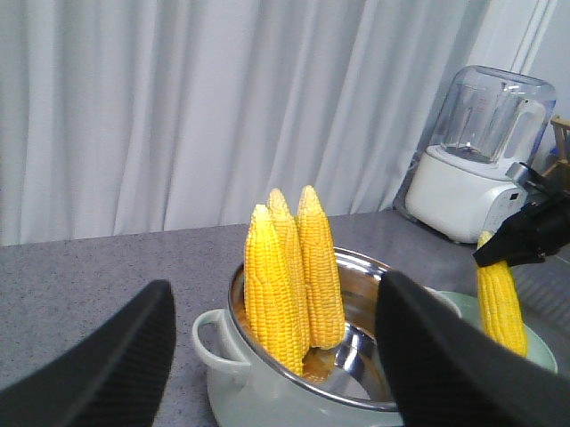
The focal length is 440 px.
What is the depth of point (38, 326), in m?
0.520
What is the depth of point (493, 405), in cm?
6.3
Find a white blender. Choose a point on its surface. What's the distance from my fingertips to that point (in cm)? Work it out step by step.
Where the fingertips would meet: at (275, 305), depth ~ 12.0 cm
White blender: at (476, 170), depth ~ 90.1 cm
Ahead = object depth - fingertip depth = 90.1 - 12.0 = 78.1 cm
Right of the fingertips ~ 41.2 cm
Down from the fingertips ~ -8.3 cm
Total distance = sqrt(ahead**2 + right**2 + down**2) = sqrt(78.1**2 + 41.2**2 + (-8.3)**2) = 88.7 cm
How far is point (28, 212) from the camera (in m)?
0.634
